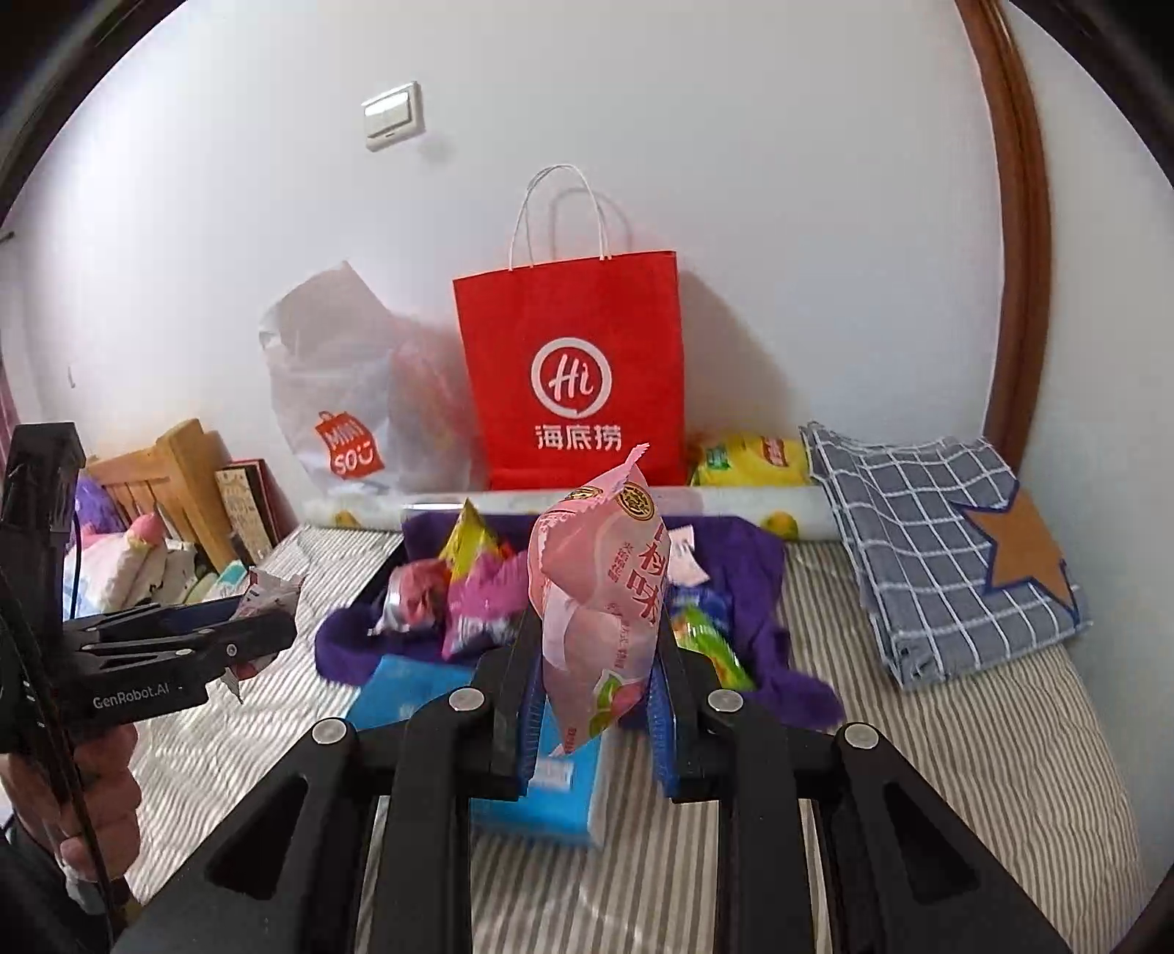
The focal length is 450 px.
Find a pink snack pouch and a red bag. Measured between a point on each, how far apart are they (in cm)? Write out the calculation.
Pink snack pouch: pixel (601, 544), depth ≈ 10.0 cm
Red bag: pixel (572, 349), depth ≈ 42.3 cm
Offset across the image ≈ 15.8 cm
Depth offset = 42.3 - 10.0 = 32.3 cm
Distance = √(offset across the image² + depth offset²) = √(15.8² + 32.3²) = 36.0 cm
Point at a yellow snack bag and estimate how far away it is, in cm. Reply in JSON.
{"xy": [739, 459], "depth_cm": 48.4}
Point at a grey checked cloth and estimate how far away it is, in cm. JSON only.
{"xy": [919, 558], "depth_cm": 32.2}
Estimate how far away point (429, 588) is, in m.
0.34
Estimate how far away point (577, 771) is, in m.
0.19
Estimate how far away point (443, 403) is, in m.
0.51
